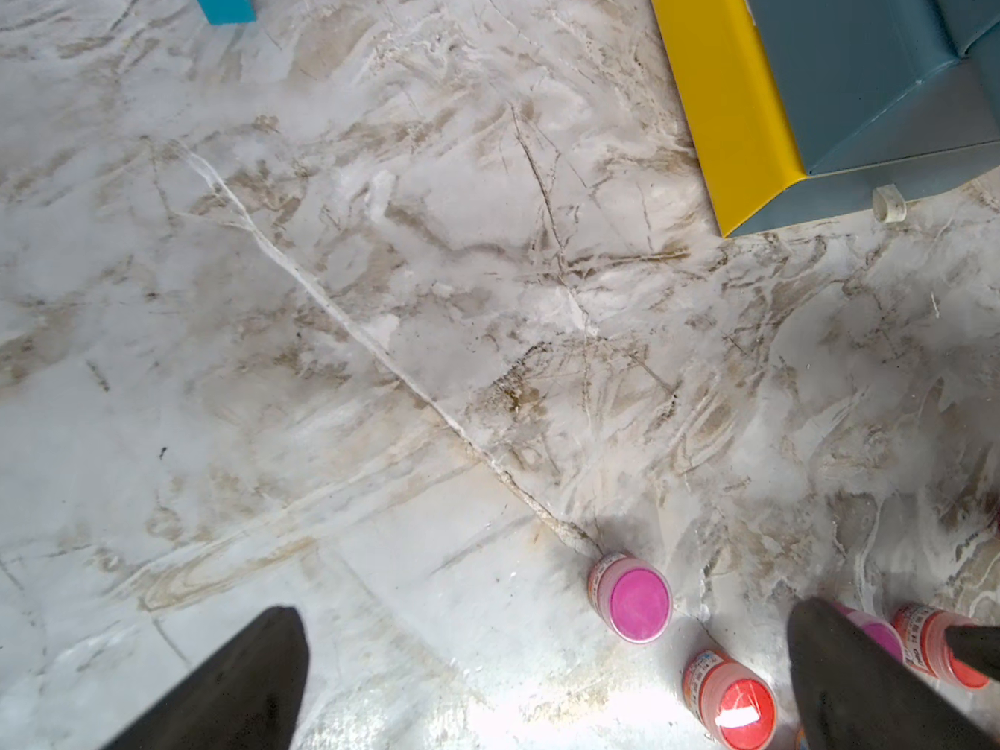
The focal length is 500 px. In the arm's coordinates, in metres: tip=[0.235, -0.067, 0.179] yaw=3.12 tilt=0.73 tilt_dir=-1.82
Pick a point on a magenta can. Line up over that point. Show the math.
Magenta can: pixel (630, 596)
Where the gripper would land: (479, 529)
Offset right in the image ≈ 0.068 m
Offset up in the image ≈ -0.027 m
Image right, in the arm's axes = (cos(yaw), sin(yaw)) = (cos(3.12), sin(3.12)) = (-1.000, 0.022)
Image up, in the arm's axes = (-sin(yaw), cos(yaw)) = (-0.022, -1.000)
Move = offset right * image right + offset up * image up = 0.068 * (-1.000, 0.022) + (-0.027) * (-0.022, -1.000) = (-0.067, 0.028) m
Goal = tip + move = (0.235, -0.067) + (-0.067, 0.028) = (0.168, -0.039) m
Distance to move = sqrt((-0.067)^2 + 0.028^2) = 0.073 m
Lined up before moving (within 0.02 m)? 0.073 >= 0.02, so no
